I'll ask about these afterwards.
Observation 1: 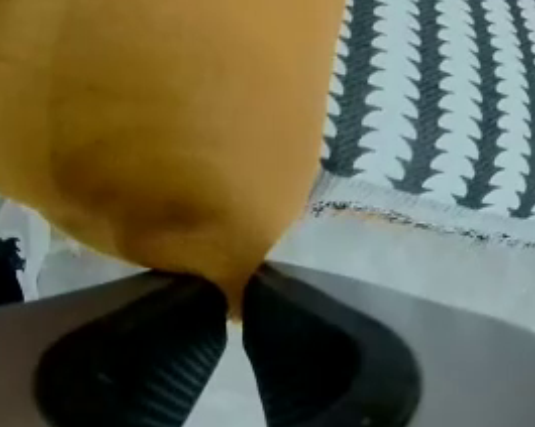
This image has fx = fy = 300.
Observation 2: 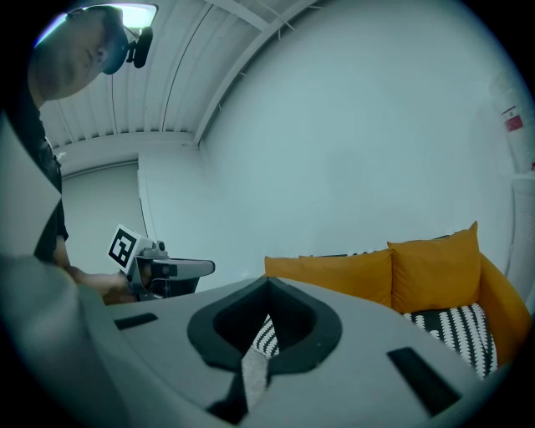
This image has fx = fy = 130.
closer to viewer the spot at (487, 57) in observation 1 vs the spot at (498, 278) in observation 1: the spot at (487, 57) in observation 1
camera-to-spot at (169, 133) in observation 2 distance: 158.4 cm
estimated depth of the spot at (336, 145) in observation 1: 22.4 cm
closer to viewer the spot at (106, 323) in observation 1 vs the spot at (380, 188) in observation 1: the spot at (106, 323) in observation 1
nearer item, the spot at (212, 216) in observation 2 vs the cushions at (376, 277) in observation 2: the cushions at (376, 277) in observation 2
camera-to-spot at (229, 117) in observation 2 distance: 139.1 cm
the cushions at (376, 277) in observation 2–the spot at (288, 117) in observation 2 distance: 121.4 cm
